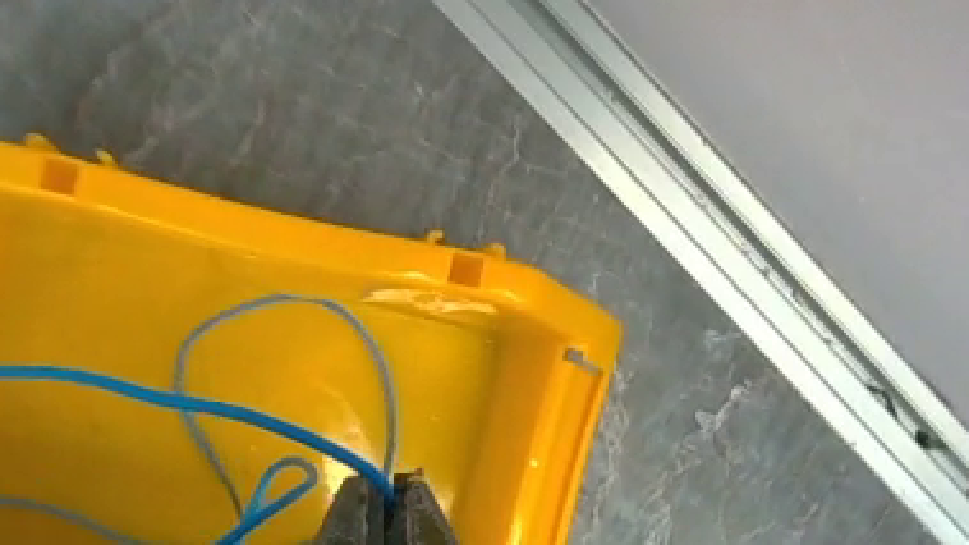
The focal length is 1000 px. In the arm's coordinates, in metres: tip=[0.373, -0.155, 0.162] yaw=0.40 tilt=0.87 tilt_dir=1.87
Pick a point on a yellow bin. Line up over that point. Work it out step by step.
Yellow bin: at (8, 254)
Spot straight below the gripper: (328, 434)
Error right in the image ≈ -0.087 m
Error up in the image ≈ 0.051 m
Image right, in the arm's axes = (cos(yaw), sin(yaw)) = (cos(0.40), sin(0.40)) = (0.921, 0.389)
Image up, in the arm's axes = (-sin(yaw), cos(yaw)) = (-0.389, 0.921)
Move = error right × image right + error up × image up = -0.087 × (0.921, 0.389) + 0.051 × (-0.389, 0.921) = (-0.100, 0.013) m
Goal = tip + move = (0.373, -0.155) + (-0.100, 0.013) = (0.273, -0.142) m
Distance to move = √((-0.100)² + 0.013²) = 0.101 m
Lined up to begin with (within 0.02 m)? 0.101 ≥ 0.02, so no
